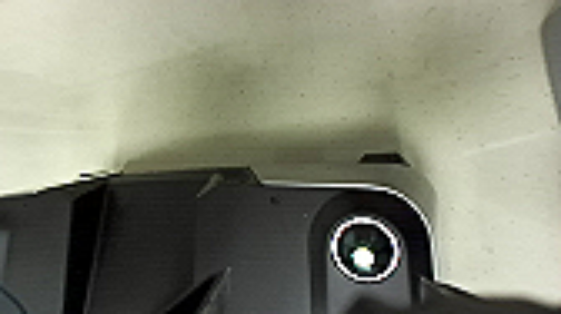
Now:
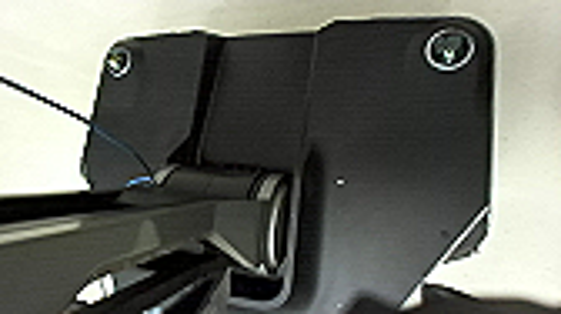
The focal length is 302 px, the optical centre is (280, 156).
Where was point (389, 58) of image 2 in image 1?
[285, 254]
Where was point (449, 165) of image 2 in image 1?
out of view
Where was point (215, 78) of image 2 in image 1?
[94, 247]
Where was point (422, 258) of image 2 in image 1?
out of view
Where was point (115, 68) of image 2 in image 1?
out of view
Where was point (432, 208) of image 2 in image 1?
out of view
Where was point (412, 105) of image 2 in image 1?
out of view
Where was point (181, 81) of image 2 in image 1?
[47, 264]
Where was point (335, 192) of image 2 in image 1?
out of view
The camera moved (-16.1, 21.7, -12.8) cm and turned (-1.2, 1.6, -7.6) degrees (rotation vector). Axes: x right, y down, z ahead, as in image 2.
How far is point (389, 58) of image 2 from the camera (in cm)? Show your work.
In image 1: (285, 254)
Lens distortion: small
Corrected for the turn = (285, 254) rotated by (1.2, -1.6, 7.6) degrees = (264, 246)
Parallax in y = 246 - 58 = 188 px
Pixels from centre = 246 - 156 = 90 px
Depth = (focal length * move down - pixels from centre * move ahead) / parallax = (302 * 21.7 - 90 * (-12.8)) / 188 = (6553.4 - (-1152)) / 188 = 7705.4 / 188 = 41.0 cm
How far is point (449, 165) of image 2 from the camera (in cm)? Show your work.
In image 1: out of view, so can't triangulate
Estimated depth: about 37.3 cm
